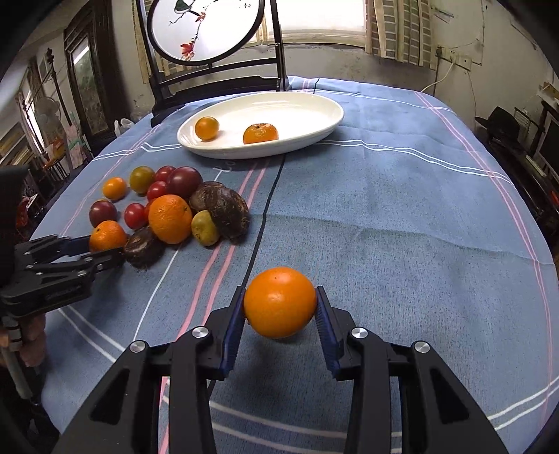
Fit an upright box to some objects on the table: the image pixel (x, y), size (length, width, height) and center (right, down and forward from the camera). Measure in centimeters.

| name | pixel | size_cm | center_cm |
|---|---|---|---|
| brown shiitake mushroom | [227, 210] | [3.2, 3.0, 3.7] | [-4.1, -0.6, 16.8] |

